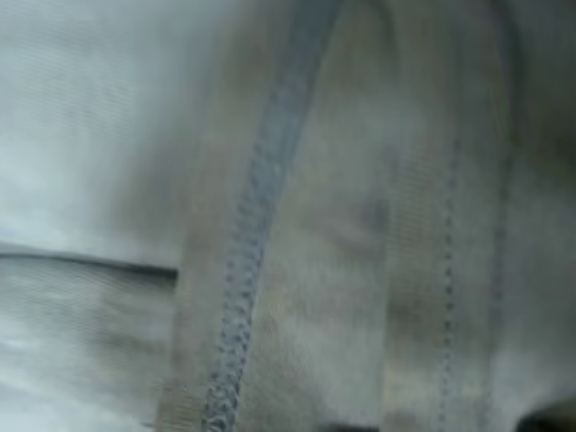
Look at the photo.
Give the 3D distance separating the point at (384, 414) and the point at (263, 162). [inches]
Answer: 1.8 in
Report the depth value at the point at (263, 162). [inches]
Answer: 3.9 in
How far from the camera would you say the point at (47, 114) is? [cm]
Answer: 11.2 cm
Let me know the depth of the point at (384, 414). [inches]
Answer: 3.8 in
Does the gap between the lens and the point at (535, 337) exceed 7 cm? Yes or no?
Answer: yes
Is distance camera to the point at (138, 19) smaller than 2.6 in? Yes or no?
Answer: no
